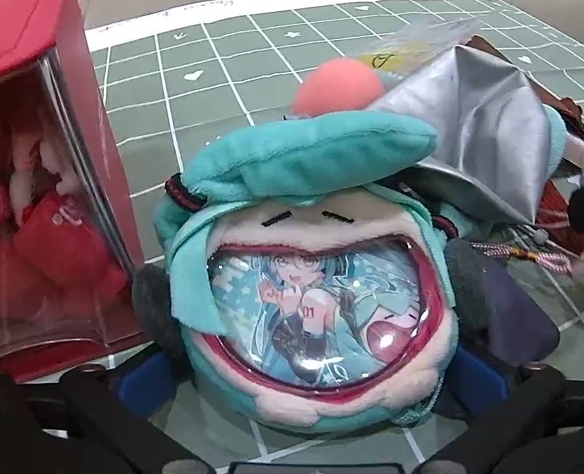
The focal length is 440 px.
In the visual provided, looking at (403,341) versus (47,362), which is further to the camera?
(47,362)

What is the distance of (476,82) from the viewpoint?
0.603 feet

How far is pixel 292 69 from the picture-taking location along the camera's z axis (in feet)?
1.003

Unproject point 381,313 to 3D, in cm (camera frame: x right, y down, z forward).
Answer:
(2.4, 2.1, 11.9)

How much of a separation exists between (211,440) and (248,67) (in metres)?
0.262

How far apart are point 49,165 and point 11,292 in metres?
0.048

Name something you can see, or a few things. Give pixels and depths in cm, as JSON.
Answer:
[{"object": "teal plush pouch", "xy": [308, 282], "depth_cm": 12.4}]

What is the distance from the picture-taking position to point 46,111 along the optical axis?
9.5 cm

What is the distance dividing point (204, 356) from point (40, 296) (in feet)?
0.209

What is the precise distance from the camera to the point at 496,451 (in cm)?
6.0

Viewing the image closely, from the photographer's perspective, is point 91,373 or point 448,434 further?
point 448,434

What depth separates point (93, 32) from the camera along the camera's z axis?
16.12 inches

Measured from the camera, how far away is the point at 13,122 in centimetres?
9.3

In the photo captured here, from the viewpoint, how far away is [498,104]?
0.573 feet

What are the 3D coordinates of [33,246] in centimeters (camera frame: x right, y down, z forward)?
(-7.9, 0.3, 11.9)

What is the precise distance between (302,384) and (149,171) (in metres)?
0.162

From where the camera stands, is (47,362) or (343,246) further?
(47,362)

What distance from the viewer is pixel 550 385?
78 millimetres
